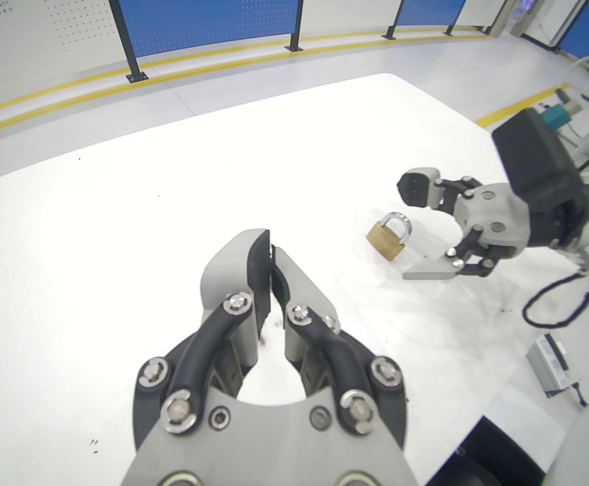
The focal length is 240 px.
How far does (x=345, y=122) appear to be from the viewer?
1.578ft

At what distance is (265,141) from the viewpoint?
416mm

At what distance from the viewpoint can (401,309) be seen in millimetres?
277

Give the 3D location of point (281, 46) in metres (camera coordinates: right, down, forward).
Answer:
(-0.116, -1.766, 2.115)

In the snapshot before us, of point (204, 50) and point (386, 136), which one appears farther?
point (204, 50)

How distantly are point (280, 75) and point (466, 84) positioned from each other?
5.776ft

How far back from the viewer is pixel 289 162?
1.291ft

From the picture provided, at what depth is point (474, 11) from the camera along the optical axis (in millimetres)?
3027

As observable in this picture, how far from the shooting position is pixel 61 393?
0.183 meters

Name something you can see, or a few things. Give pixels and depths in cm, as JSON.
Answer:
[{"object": "white worktop", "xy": [127, 210], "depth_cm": 30.1}, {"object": "brass lock", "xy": [386, 238], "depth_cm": 29.9}]

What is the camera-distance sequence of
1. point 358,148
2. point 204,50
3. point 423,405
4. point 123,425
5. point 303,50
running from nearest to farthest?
point 123,425 < point 423,405 < point 358,148 < point 204,50 < point 303,50

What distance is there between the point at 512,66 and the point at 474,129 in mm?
3704

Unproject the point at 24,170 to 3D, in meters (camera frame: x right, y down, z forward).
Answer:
(-0.412, -0.113, 0.309)

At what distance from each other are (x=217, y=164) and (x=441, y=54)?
11.272 feet

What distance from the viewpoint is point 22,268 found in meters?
0.236

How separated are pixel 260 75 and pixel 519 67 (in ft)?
10.979

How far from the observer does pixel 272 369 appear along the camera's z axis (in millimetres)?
222

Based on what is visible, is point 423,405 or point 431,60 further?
point 431,60
